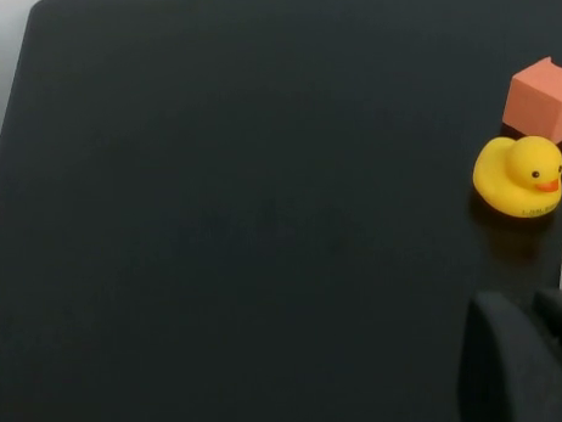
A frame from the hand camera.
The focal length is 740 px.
Suppose a fan blew on the yellow rubber duck near (517, 174) from the side that faces the centre of the picture. Which way would it get pushed, left or right? Answer: right
Where would the yellow rubber duck near (517, 174) land, bottom or top, once the image is given a quarter-turn clockwise? Answer: bottom
